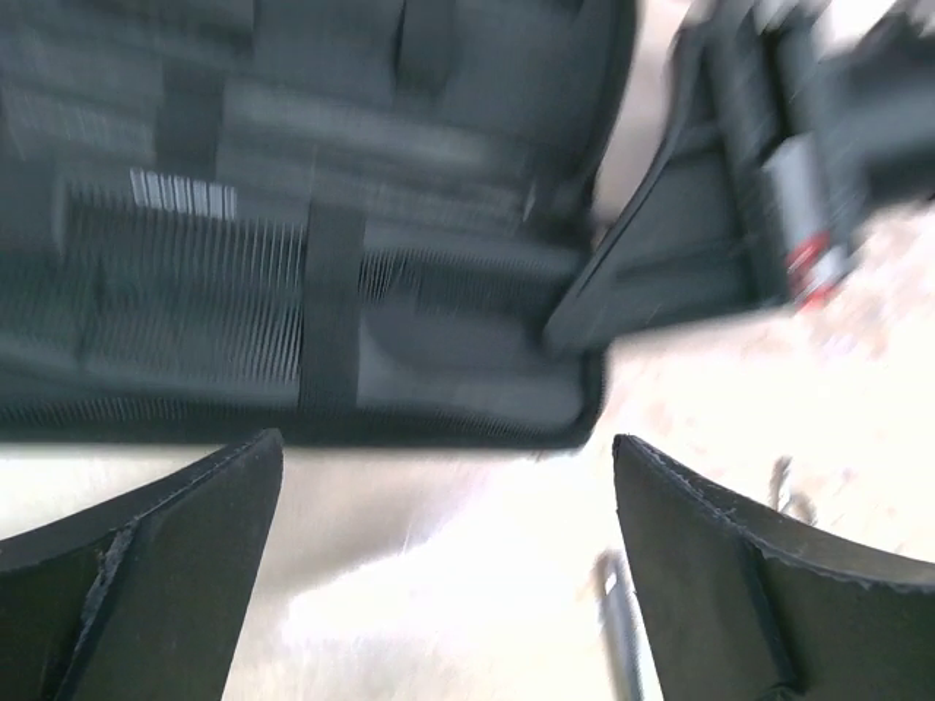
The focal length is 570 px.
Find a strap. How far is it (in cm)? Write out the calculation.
Location: (329, 357)
Edges: (327, 407), (336, 207)
Size in the image = √((336 − 327)² + (407 − 207)²) = 200 px
Physical size ≈ 7.0 cm
Depth = focal length × physical size ÷ size in the image = 570 × 7.0 ÷ 200 = 19.9 cm
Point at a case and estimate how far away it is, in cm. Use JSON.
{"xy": [294, 215], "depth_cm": 19.5}
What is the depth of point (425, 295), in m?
0.204
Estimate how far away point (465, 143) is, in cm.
21.9
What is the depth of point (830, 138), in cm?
16.5
